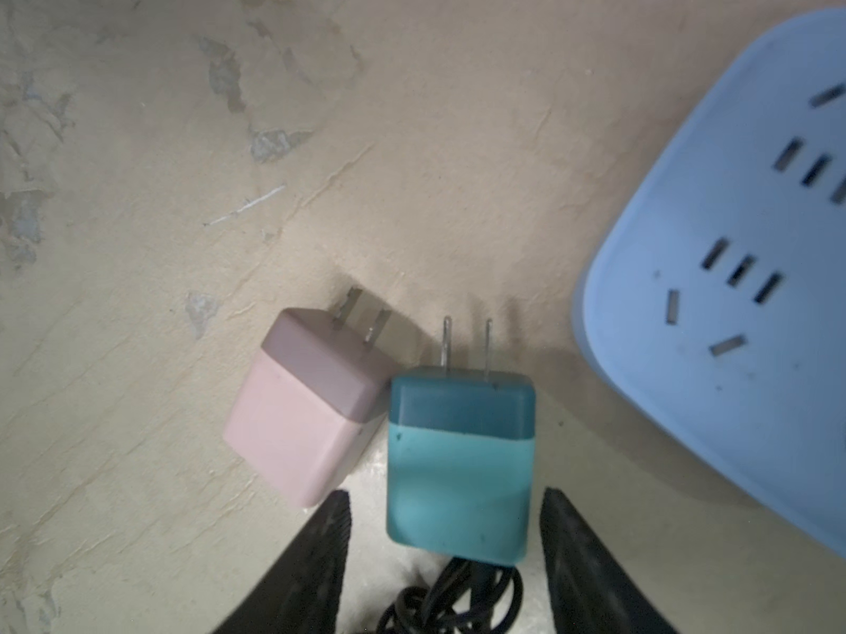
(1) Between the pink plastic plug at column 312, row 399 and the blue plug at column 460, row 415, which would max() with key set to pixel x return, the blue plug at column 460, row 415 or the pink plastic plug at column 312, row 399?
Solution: the blue plug
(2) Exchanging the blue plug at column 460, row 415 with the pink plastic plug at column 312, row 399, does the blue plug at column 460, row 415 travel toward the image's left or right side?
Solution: left
